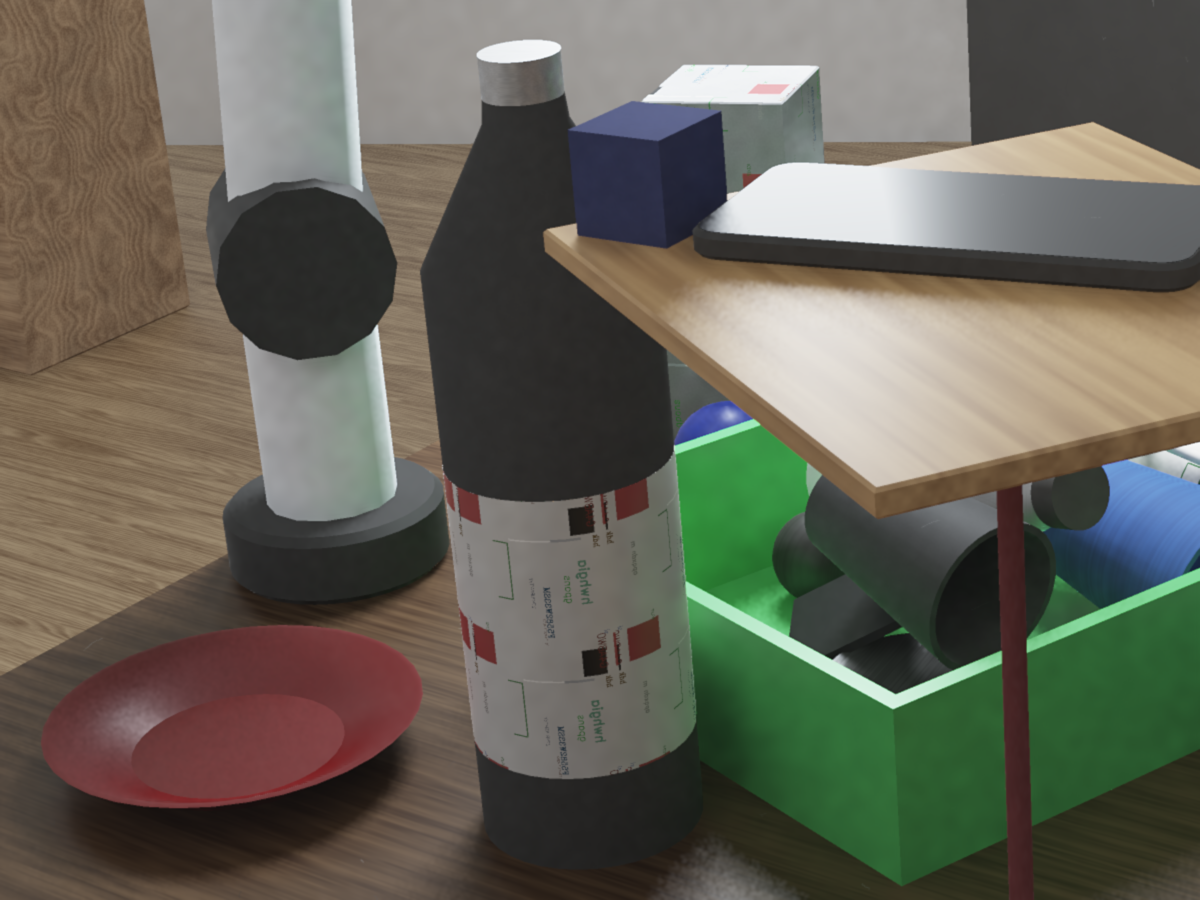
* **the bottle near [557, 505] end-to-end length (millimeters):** 316
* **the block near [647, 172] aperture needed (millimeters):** 45
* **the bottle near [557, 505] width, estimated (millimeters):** 86
